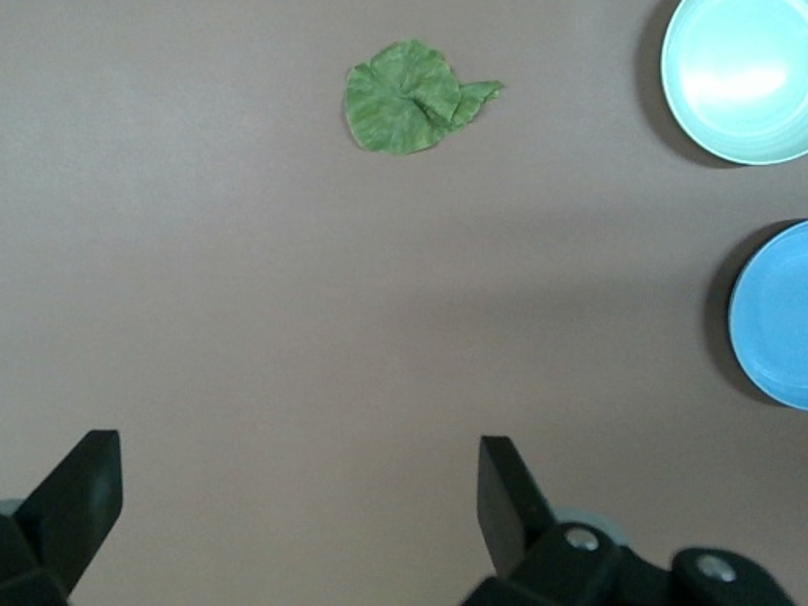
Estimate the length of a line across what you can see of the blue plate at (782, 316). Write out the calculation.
Real span: about 16.9 cm
Edge pixels: (782, 233), (782, 401)
Span in the image = 401 - 233 = 168 px
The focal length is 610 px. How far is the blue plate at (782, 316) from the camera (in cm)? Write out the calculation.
Distance from the camera = focal length * real span / span in the image = 610 * 16.9 / 168 = 61.4 cm
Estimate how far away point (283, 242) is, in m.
0.617
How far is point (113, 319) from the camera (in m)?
0.625
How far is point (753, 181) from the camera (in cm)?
60.8
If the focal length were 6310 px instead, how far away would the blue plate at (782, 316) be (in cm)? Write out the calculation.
Distance from the camera = focal length * real span / span in the image = 6310 * 16.9 / 168 = 634.8 cm
